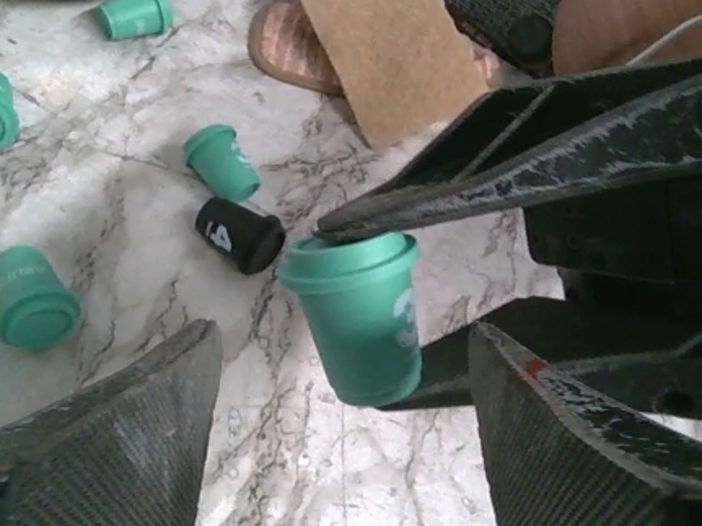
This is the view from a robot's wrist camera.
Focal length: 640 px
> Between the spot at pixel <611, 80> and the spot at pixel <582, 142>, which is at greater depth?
the spot at pixel <611, 80>
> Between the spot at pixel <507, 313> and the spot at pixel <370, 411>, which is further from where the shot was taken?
the spot at pixel <370, 411>
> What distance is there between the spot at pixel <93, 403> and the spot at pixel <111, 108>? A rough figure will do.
35 cm
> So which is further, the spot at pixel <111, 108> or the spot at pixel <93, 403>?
the spot at pixel <111, 108>
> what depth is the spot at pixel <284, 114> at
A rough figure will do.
45 cm
